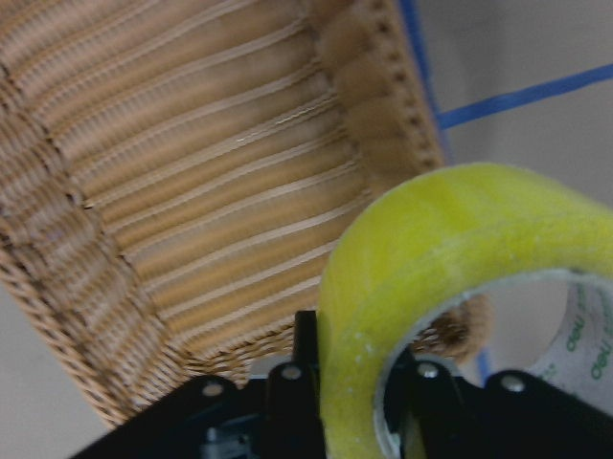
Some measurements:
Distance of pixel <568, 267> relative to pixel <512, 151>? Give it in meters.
0.213
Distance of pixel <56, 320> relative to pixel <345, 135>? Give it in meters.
0.208
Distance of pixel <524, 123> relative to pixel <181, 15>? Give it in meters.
0.221
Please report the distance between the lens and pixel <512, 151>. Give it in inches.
11.6
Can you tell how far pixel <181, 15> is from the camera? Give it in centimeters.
25.5
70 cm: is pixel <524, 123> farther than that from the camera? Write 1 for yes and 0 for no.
0
